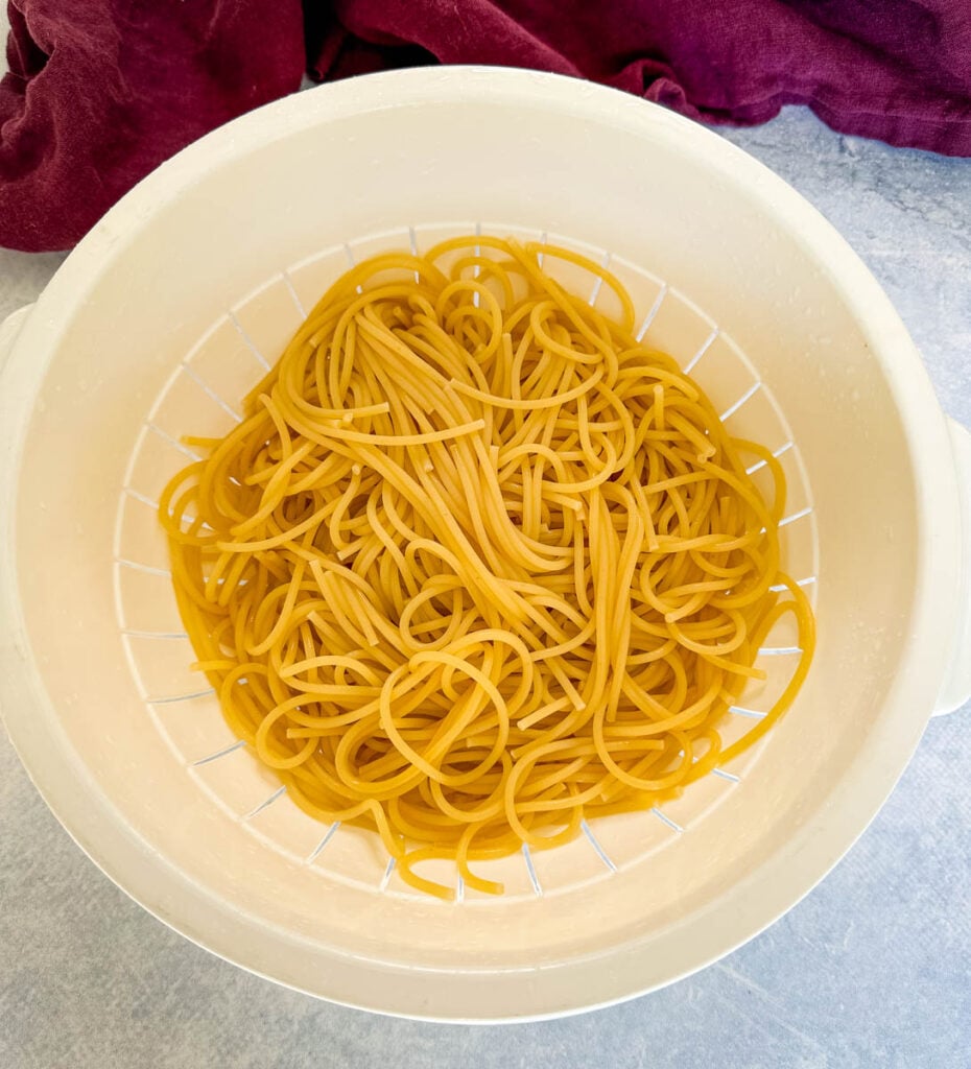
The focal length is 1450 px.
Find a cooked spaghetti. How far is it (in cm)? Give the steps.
Pixel: (476, 563)
Edges: (305, 322), (658, 798)
Size in pixels = sqrt((658 - 305)**2 + (798 - 322)**2) = 593 px
Real size ~ 15.2 cm
Depth = focal length * real size / size in pixels = 1450 * 15.2 / 593 = 37.2 cm
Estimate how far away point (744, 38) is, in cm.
41.1
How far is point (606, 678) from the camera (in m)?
0.363
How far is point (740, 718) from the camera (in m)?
0.367
